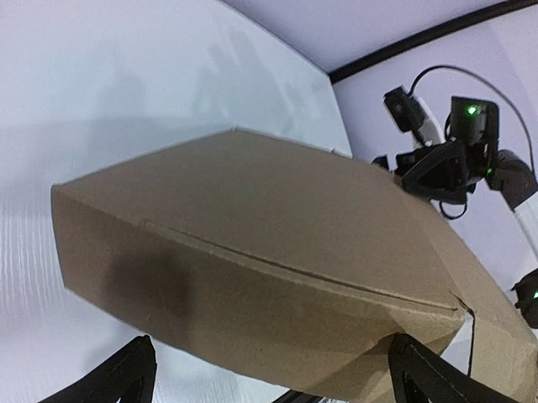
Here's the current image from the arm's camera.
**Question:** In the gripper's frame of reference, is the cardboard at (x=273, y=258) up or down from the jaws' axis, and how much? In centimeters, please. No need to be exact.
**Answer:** up by 3 cm

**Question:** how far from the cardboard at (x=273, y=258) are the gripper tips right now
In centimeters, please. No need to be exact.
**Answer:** 4 cm

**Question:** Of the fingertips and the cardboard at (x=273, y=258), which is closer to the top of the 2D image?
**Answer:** the cardboard at (x=273, y=258)

